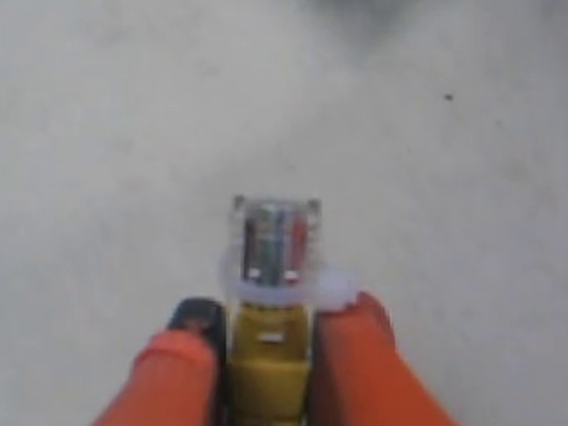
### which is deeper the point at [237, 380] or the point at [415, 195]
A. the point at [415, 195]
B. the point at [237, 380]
A

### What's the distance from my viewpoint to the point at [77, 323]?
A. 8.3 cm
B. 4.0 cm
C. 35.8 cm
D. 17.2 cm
D

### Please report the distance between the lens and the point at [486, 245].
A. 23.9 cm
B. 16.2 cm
B

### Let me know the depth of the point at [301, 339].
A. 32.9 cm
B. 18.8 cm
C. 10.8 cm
C

